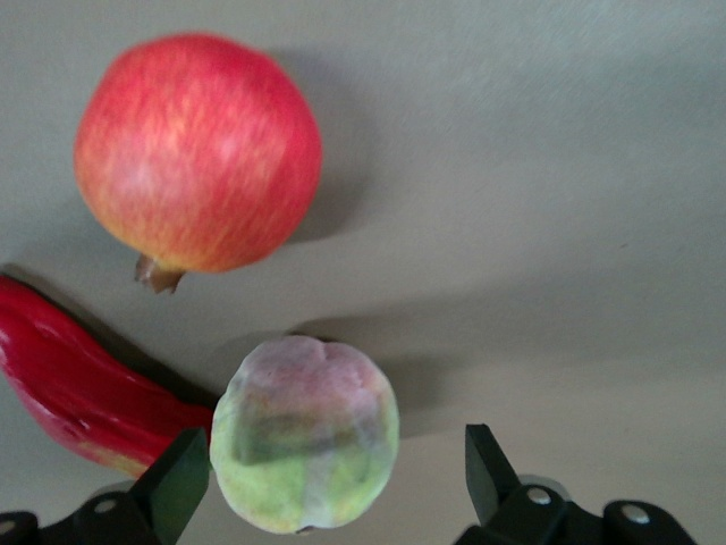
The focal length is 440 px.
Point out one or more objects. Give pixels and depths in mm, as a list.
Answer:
- apple (303, 430): 150 mm

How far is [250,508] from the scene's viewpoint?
6.02 inches

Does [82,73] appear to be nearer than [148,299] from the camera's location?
Yes

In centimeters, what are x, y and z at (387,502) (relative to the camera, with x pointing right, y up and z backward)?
(1.2, -12.4, -23.7)

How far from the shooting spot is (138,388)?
7.87 inches

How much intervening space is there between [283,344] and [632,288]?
15.7 centimetres

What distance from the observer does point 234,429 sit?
0.155 metres

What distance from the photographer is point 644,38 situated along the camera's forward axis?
16.5cm

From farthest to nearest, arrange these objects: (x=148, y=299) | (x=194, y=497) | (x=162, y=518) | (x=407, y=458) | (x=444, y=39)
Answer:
(x=407, y=458) → (x=148, y=299) → (x=444, y=39) → (x=194, y=497) → (x=162, y=518)

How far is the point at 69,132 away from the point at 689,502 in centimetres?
35.0

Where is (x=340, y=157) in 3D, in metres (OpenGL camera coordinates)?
(-0.010, 0.048, -0.181)

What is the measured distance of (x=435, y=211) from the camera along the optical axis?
7.37 inches

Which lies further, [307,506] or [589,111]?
[589,111]

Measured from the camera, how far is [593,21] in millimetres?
164

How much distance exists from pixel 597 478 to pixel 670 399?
2.22 inches

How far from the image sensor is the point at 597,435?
221 mm

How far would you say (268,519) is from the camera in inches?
6.05

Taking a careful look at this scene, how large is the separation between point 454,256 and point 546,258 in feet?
0.133
